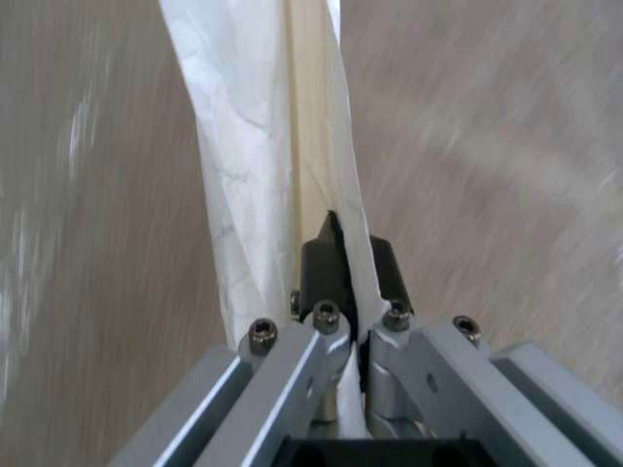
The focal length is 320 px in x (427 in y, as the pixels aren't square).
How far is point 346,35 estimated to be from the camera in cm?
28.2

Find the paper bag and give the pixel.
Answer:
(260,143)
